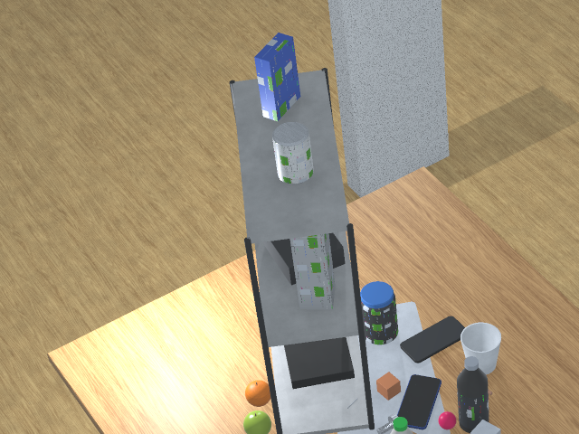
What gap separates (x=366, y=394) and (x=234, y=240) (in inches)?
64.37

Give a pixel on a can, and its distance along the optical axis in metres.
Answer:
(293,153), 3.347 metres

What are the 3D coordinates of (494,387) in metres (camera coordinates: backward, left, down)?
(-3.774, -0.460, 0.383)

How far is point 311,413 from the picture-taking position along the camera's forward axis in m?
3.755

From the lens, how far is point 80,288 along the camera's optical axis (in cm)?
512.1

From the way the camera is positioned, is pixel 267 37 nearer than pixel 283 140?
No

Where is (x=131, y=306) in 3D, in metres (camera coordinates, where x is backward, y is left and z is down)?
(-5.042, 0.474, 0.270)

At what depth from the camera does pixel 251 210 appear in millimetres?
3365

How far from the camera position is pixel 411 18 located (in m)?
4.943

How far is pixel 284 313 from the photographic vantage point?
3.569 metres

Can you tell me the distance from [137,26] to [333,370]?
2.579 metres

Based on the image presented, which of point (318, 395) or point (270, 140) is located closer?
point (270, 140)

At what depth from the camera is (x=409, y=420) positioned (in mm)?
3717

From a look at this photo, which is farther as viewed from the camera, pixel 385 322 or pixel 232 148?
pixel 232 148

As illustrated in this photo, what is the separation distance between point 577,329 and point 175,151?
6.653 ft

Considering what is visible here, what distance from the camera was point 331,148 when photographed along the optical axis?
3.477 meters

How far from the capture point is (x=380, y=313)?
3822mm

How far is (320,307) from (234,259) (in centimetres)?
160.4

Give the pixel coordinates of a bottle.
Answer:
[472,395]
